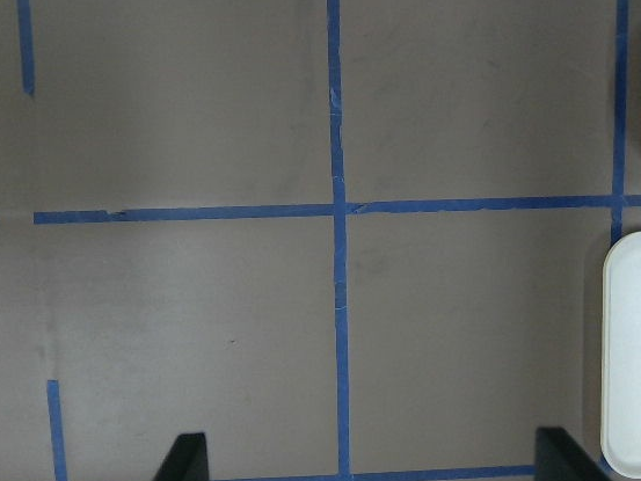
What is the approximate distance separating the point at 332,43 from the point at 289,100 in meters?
0.057

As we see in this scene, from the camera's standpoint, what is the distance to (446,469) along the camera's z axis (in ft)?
1.571

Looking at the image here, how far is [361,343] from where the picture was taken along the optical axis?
46.4cm

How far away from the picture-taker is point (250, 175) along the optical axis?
44.6 centimetres

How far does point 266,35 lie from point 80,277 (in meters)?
0.250

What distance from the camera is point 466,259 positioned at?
0.459m

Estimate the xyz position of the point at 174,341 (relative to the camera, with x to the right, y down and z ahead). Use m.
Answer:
(-0.124, 0.086, 0.459)

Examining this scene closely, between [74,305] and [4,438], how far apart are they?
135 millimetres

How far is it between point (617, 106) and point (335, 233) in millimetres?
259

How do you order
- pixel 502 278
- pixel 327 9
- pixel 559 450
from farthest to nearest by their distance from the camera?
1. pixel 502 278
2. pixel 327 9
3. pixel 559 450

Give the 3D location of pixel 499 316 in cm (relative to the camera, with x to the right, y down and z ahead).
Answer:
(15.5, 6.6, 46.5)

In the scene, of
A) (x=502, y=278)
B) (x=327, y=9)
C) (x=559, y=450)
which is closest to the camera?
(x=559, y=450)

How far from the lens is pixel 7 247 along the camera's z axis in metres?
0.446

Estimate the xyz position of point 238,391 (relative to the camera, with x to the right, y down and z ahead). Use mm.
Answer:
(-71, 130, 465)

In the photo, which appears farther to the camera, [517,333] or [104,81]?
[517,333]

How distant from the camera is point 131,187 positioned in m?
0.444

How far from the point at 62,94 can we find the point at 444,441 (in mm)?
435

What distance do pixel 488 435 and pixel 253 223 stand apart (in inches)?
11.03

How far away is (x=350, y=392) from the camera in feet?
1.537

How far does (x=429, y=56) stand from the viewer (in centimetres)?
43.9

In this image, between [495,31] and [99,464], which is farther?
[99,464]

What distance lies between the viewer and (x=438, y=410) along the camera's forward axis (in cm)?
47.3

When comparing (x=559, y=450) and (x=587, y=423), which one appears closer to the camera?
(x=559, y=450)
